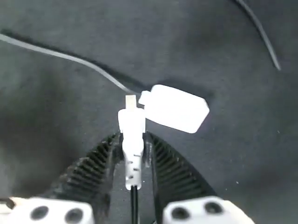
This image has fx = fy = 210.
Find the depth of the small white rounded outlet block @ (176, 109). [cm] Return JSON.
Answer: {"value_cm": 17.8}
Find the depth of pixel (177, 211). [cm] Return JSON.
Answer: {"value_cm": 7.4}
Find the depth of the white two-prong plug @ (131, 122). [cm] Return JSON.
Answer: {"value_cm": 11.7}
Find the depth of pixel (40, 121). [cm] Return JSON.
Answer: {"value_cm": 21.2}
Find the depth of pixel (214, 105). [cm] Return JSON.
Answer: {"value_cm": 19.4}
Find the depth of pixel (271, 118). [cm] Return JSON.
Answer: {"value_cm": 19.9}
